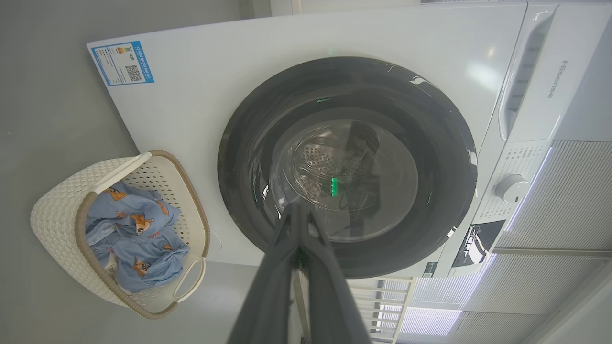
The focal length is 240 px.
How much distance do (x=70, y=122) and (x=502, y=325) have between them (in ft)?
10.504

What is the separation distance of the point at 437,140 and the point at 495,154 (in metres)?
0.119

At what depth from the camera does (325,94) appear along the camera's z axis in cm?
34.9

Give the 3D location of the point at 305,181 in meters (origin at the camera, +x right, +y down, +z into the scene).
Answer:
(0.000, 0.031, 0.521)

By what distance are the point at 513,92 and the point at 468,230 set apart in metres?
0.288

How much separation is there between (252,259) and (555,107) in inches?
27.05

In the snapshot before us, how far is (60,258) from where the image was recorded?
12.75 inches

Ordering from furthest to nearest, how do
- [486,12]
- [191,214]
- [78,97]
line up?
[191,214], [78,97], [486,12]

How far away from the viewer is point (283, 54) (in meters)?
0.341

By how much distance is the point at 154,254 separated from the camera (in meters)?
0.456

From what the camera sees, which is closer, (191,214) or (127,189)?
(127,189)

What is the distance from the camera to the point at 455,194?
15.99 inches

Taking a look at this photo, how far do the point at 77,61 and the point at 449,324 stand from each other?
2.958 m

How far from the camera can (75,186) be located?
1.055 ft

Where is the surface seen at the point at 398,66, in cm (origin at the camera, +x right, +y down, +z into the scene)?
(12.4, -13.5, 31.1)

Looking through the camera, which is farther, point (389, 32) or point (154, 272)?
point (154, 272)

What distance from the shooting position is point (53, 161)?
346 mm

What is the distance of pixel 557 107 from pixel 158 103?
646mm

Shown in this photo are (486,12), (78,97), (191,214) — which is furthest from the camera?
(191,214)

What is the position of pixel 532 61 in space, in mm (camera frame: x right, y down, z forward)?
(317, -149, 314)

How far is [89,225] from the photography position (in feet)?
1.273

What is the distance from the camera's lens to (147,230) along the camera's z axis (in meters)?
0.393

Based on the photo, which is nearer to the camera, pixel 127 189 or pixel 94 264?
pixel 94 264
